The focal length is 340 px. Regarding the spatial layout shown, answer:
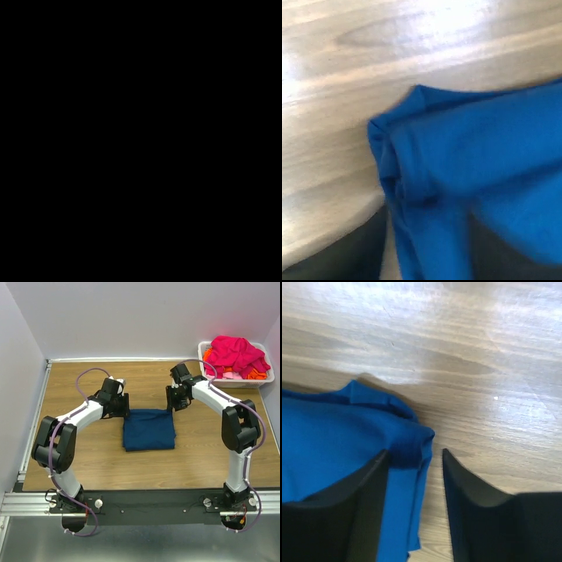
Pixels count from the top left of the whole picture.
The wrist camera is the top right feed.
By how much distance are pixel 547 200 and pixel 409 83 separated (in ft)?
0.339

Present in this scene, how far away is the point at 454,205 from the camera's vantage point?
0.578 feet

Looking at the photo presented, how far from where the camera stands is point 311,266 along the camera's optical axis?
0.077 metres

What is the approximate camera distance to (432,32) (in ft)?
0.596

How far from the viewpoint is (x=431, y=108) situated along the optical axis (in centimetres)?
18.6

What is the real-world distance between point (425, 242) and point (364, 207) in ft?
0.136

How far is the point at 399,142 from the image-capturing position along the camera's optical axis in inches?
6.50

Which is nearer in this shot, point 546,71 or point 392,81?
point 392,81

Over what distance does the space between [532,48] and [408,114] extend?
0.082 m

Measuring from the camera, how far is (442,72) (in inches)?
7.38

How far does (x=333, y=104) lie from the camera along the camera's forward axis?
17.7cm

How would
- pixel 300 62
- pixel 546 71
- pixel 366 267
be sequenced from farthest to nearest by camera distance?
pixel 546 71, pixel 300 62, pixel 366 267

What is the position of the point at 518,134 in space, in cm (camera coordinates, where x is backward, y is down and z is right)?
(-17.1, -0.3, 4.8)

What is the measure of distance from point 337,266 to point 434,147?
97 millimetres

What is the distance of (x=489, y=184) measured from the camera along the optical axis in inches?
7.00

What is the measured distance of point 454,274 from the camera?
0.595 feet

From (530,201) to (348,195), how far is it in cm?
10.1

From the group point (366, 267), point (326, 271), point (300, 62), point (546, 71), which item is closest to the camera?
point (326, 271)

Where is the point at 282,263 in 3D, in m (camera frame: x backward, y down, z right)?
(-0.188, 0.067, -0.076)

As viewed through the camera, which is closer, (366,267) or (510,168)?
(366,267)

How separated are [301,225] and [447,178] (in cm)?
8.4

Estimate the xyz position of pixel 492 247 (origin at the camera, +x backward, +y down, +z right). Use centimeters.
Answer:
(-8.7, 2.8, 1.8)
